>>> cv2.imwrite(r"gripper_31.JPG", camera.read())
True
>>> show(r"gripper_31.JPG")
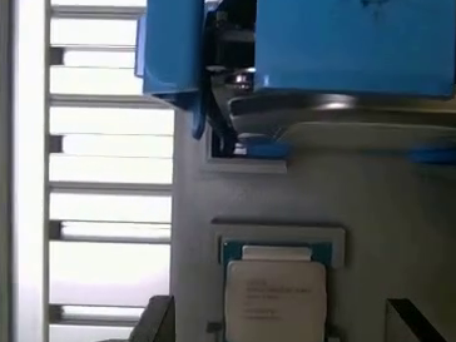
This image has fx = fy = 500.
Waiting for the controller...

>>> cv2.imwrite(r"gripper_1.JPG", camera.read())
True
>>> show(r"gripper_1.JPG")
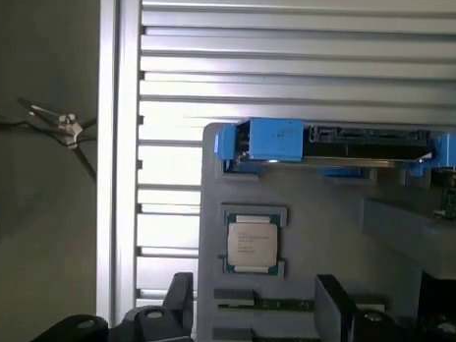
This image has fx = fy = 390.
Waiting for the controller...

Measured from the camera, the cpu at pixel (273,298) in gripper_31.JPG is 8 in away.
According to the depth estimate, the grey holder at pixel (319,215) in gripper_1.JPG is 14 in from the camera.
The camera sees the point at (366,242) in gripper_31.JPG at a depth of 9 in.
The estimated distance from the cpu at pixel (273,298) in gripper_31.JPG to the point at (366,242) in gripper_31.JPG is 2 in.
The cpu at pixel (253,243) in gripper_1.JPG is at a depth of 13 in.
